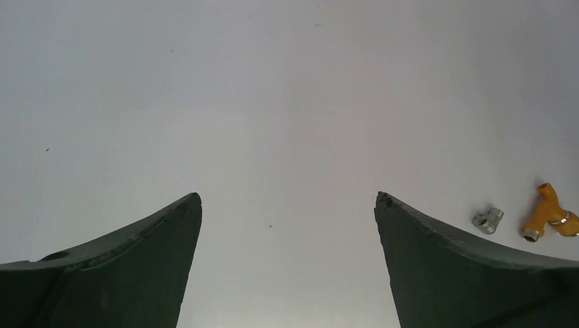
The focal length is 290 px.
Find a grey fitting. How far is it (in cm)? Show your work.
Position in the image: (485, 221)
Endpoints: (478, 214), (497, 224)
Size in the image = √((497 − 478)² + (224 − 214)²) = 21 px
Real size ≈ 3.2 cm
Distance = focal length × real size / size in the image = 290 × 3.2 / 21 = 44.2 cm
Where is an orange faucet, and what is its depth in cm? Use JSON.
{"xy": [549, 213], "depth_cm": 47.9}
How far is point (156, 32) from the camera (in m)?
0.390
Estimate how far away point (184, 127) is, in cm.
37.9
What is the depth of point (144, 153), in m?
0.361
